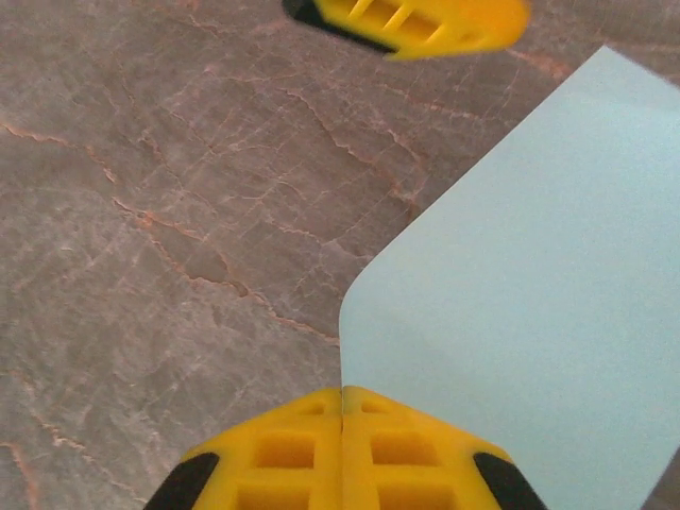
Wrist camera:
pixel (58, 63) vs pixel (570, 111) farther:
Pixel (58, 63)
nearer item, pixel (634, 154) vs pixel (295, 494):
Pixel (295, 494)
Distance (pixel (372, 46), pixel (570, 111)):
11.1 cm
